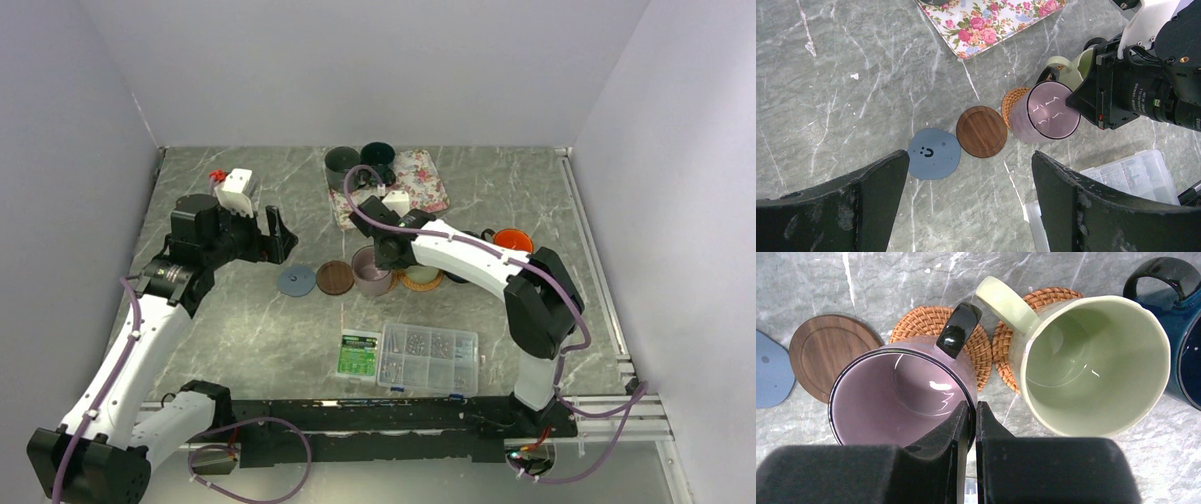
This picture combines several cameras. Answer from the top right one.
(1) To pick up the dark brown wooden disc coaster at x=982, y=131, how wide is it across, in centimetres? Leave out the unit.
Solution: 9.1
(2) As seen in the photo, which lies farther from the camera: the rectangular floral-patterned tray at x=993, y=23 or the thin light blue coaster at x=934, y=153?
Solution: rectangular floral-patterned tray
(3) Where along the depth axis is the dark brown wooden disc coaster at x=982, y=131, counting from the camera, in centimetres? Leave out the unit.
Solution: 39.1
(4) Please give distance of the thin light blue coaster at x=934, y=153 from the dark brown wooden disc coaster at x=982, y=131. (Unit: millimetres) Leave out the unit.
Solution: 88
